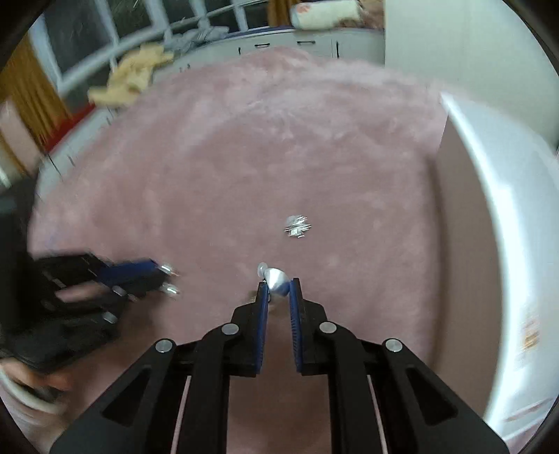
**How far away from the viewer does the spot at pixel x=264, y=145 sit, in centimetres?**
24.2 centimetres.

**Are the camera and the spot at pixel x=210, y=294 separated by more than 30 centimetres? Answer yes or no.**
No.

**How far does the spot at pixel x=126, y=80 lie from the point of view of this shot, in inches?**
34.1 inches.

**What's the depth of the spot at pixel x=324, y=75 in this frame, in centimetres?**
35.8 centimetres.

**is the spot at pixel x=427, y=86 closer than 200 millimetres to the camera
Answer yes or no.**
No.

